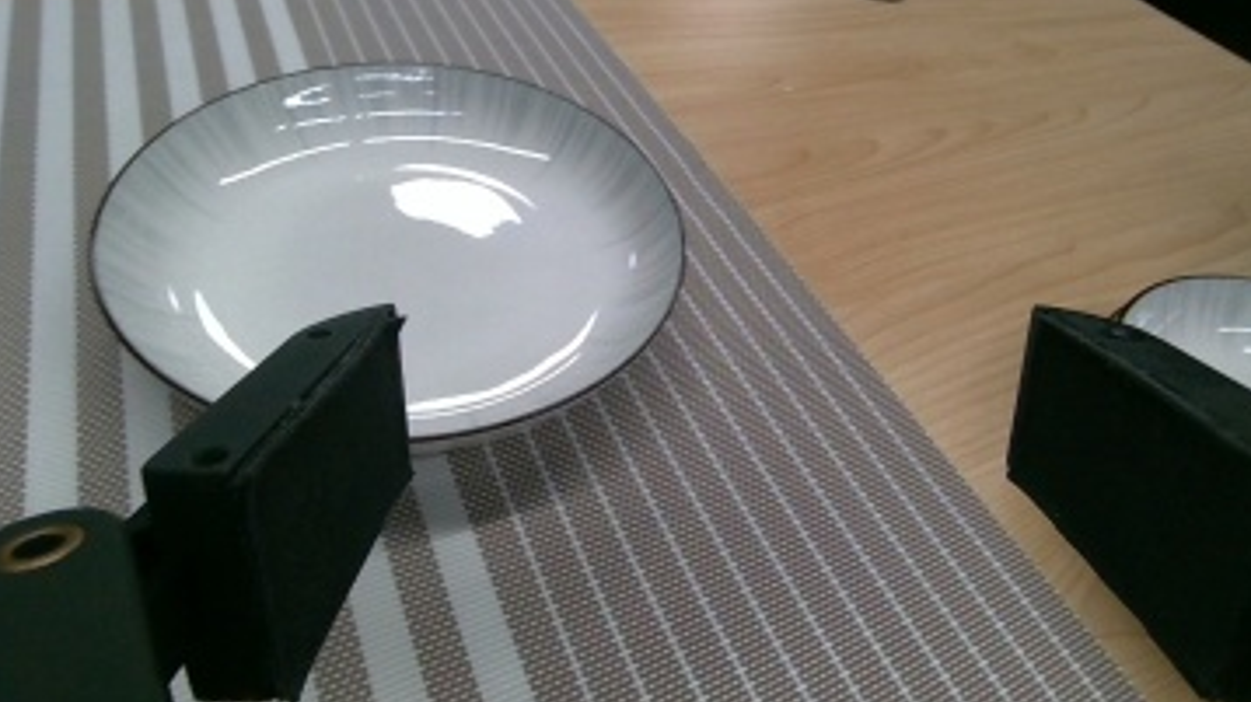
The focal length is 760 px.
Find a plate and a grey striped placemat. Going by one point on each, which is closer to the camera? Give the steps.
Plate: at (424, 190), depth ≈ 29.4 cm
Grey striped placemat: at (711, 553), depth ≈ 21.5 cm
Compare the depths: 21.5 < 29.4
Answer: grey striped placemat
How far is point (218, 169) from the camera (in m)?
0.262
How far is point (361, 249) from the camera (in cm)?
27.0
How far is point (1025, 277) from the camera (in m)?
0.330
